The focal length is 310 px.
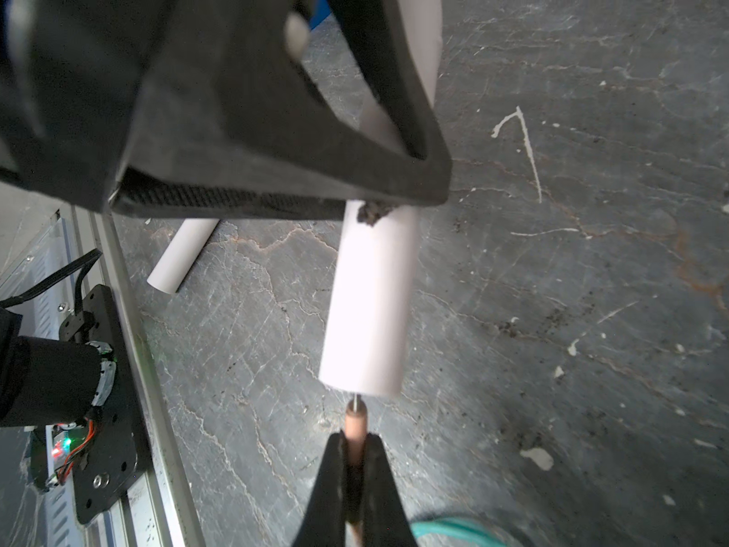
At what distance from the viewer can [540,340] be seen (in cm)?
15.9

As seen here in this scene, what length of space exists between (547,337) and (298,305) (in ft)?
0.511

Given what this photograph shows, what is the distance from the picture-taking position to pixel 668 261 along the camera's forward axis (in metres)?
0.149

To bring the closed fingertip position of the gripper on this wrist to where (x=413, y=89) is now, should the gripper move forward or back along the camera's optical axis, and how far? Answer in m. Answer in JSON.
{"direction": "back", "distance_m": 0.021}

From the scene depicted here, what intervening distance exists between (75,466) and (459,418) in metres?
0.306

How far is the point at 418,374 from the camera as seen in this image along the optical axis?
176 millimetres

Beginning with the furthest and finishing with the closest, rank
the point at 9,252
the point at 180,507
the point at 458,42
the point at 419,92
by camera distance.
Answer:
1. the point at 9,252
2. the point at 458,42
3. the point at 180,507
4. the point at 419,92

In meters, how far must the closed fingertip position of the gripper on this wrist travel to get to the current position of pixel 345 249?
0.058

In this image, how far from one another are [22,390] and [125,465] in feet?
0.290

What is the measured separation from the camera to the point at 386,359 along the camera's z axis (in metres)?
0.085

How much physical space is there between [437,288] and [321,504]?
0.456ft

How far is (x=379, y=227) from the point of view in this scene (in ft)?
0.280

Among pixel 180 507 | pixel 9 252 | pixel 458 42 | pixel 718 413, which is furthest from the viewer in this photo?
pixel 9 252

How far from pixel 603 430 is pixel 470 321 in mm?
71

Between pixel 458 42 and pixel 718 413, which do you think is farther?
pixel 458 42

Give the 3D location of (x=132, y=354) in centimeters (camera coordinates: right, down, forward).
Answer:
(-21.2, 6.9, 27.4)

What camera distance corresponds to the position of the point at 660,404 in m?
0.135

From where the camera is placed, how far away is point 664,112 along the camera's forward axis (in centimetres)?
17.1

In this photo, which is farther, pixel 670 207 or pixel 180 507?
pixel 180 507

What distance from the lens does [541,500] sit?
0.139 meters

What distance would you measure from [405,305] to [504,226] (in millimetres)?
124

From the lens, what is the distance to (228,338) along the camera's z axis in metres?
0.238

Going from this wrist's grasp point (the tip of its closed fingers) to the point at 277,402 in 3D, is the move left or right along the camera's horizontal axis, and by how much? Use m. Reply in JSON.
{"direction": "left", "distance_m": 0.057}

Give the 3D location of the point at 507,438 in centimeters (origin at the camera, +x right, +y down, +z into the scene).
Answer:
(6.9, 7.5, 15.1)

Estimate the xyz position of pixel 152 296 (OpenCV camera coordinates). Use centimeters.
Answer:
(-20.4, 2.1, 28.9)

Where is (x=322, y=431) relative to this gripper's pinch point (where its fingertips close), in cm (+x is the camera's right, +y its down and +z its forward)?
(-2.4, 3.9, 9.1)

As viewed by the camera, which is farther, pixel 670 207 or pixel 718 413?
pixel 670 207
